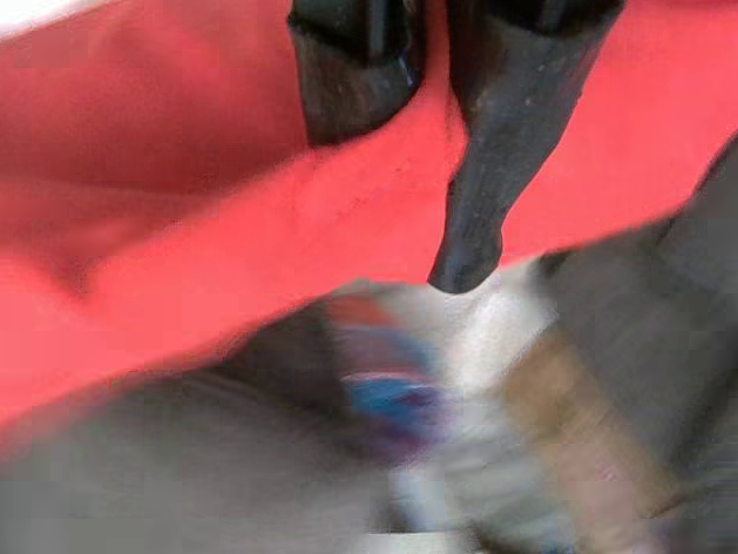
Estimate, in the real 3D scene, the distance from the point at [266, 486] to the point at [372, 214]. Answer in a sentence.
My estimate is 301 mm.
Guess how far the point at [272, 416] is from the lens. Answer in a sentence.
Its depth is about 340 mm.
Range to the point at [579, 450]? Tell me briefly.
911 mm, roughly.
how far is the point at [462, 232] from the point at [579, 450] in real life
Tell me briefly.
~994 mm
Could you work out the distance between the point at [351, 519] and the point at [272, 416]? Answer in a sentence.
The distance is about 97 mm.
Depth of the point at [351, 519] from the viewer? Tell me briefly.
About 342 mm from the camera.
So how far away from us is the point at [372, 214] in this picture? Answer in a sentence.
I'd estimate 65 mm.
